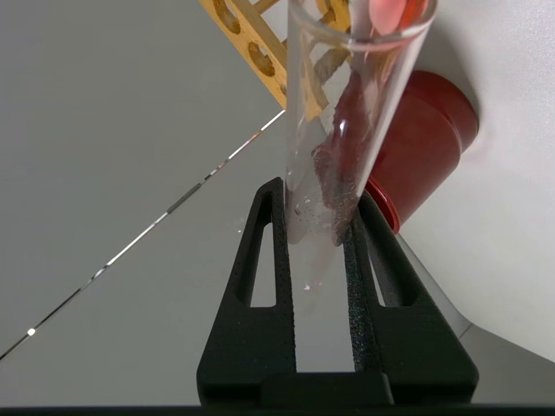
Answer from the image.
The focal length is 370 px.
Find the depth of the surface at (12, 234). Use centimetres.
It's about 37.0 centimetres away.
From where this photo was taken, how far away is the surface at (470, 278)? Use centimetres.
It's roughly 43.1 centimetres from the lens.
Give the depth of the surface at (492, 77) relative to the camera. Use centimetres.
Its depth is about 21.2 centimetres.
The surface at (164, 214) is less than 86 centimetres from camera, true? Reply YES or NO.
YES
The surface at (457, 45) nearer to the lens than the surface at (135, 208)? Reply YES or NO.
YES
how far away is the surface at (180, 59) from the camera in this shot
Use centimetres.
It's about 40.1 centimetres away.
